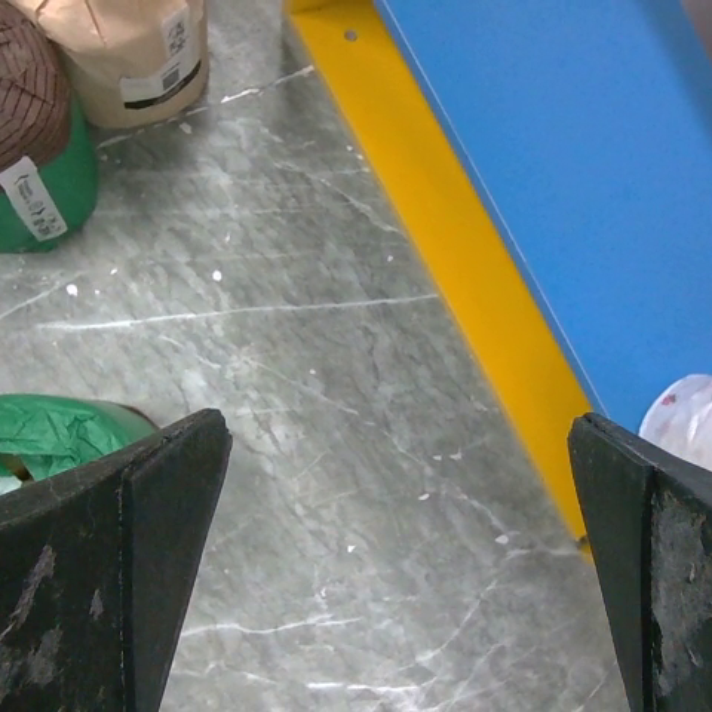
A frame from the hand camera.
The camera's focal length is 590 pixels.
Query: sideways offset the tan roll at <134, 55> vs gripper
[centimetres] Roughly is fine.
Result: 16 left
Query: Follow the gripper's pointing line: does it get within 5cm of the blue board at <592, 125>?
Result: no
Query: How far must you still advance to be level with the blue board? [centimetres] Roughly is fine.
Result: 25
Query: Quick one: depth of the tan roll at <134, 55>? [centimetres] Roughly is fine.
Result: 33
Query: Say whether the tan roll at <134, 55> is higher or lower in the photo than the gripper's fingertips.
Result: higher
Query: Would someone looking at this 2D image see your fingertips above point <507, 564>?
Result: yes
